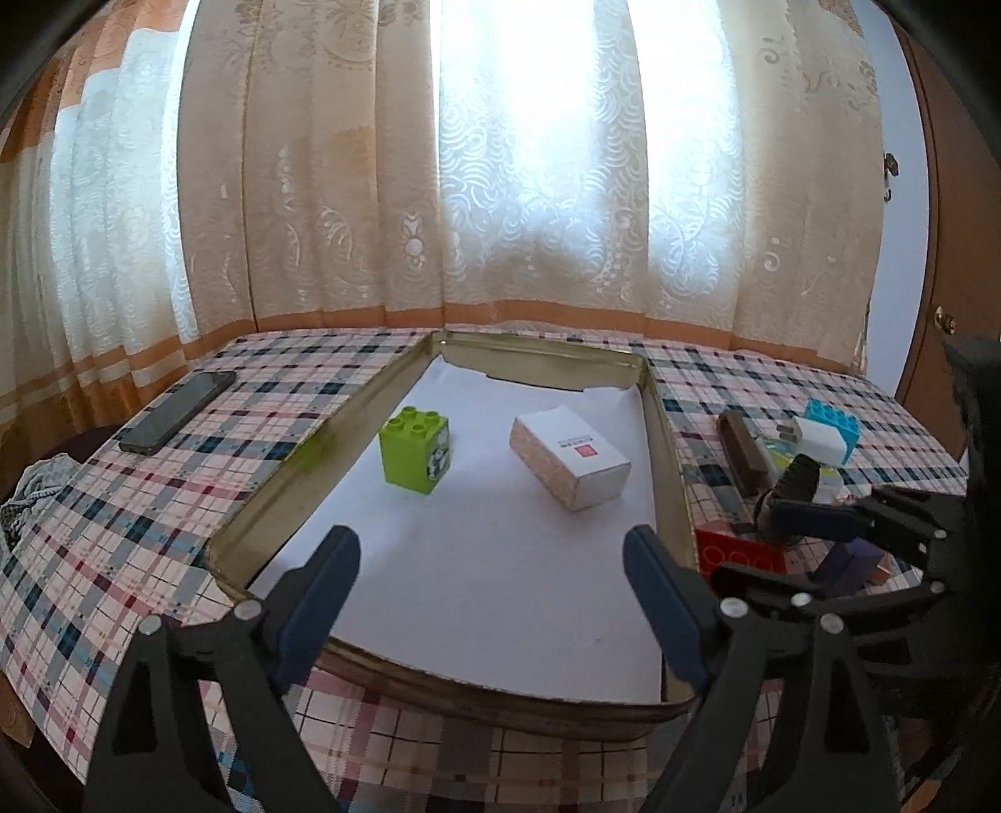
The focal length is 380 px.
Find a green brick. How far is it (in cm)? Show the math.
Position in the image: (413, 449)
Opposite edges: (413, 406), (415, 491)
Apparent size = √((415 - 413)² + (491 - 406)²) = 85 px
Real size ≈ 5.1 cm
Distance = focal length × real size / apparent size = 380 × 5.1 / 85 = 22.8 cm
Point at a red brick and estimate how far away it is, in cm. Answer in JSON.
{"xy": [739, 553], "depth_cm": 16.3}
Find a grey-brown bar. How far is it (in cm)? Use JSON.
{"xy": [741, 453], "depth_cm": 24.1}
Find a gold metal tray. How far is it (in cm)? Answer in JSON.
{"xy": [351, 412], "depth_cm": 23.5}
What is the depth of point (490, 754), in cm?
10.6
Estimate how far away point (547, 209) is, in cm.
44.1
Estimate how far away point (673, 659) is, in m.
0.068
